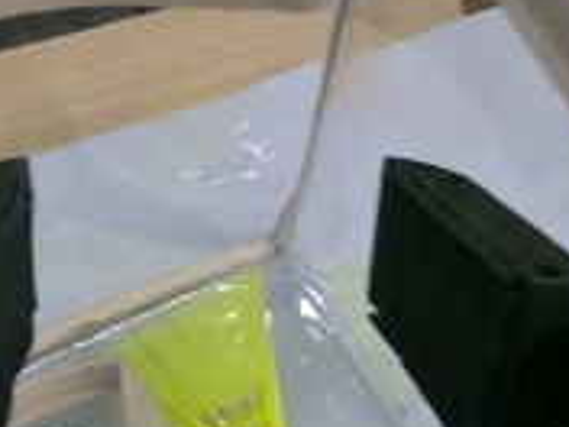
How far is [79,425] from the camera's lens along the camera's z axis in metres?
0.235

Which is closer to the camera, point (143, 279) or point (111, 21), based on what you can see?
point (143, 279)

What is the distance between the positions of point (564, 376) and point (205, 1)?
130 millimetres

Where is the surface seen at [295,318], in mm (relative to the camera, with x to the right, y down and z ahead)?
(3, 43, 292)

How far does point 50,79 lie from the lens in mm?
363

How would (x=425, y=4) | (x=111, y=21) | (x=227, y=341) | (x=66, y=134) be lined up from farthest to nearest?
(x=425, y=4)
(x=111, y=21)
(x=66, y=134)
(x=227, y=341)

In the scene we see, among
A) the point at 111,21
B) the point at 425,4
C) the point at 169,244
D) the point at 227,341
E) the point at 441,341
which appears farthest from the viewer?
the point at 425,4

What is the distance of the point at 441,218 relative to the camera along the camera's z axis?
0.097 metres

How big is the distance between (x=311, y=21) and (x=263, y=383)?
0.256 meters

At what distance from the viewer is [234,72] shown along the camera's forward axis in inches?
15.41

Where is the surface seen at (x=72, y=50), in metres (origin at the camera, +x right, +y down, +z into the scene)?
(-0.121, -0.094, 0.385)

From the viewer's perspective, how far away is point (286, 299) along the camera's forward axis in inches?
11.68

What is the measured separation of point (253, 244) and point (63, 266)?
83mm

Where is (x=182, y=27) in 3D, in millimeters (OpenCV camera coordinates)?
(-62, -112, 418)

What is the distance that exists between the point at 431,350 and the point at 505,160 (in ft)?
0.989

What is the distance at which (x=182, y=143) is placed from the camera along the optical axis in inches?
13.29

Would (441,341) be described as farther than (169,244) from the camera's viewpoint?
No

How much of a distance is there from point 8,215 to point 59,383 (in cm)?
10.0

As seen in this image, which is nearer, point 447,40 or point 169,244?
point 169,244

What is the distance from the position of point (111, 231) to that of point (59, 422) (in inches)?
3.58

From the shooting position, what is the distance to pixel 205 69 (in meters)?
0.390

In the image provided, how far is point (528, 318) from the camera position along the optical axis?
84mm

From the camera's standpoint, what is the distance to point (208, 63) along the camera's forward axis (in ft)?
1.296
